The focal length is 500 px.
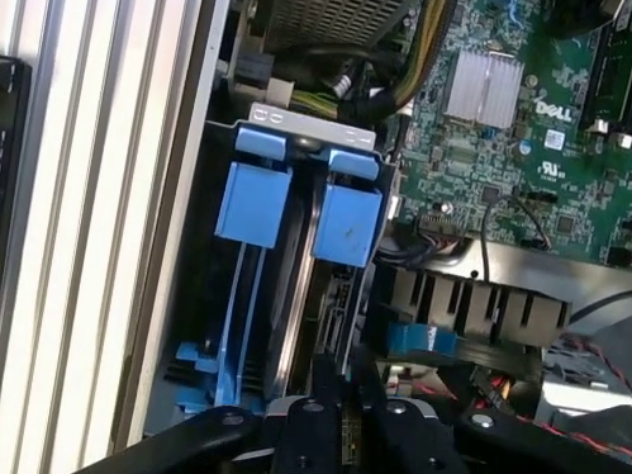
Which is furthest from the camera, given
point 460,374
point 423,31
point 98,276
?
point 98,276

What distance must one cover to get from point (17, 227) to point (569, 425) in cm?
33.6

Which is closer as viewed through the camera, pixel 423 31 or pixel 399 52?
pixel 423 31

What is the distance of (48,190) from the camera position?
0.310 m

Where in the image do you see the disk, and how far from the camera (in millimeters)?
[352,223], 176 millimeters

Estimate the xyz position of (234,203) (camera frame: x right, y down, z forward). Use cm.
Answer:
(-2.8, -1.2, 16.9)

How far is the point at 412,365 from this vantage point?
256 millimetres

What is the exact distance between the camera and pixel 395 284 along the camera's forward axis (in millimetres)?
249

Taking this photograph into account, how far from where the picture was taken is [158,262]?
0.155m

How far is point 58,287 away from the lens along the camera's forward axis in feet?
1.049

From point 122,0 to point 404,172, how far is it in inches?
8.19

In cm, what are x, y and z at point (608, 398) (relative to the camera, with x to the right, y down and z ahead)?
(15.5, 8.6, 26.9)

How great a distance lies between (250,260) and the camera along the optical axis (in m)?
0.209

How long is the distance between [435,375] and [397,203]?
109mm

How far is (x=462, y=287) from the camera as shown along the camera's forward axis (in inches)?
10.05

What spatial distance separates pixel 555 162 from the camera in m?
0.334

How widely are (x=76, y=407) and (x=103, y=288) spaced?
8.4 centimetres

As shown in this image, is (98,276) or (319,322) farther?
(98,276)
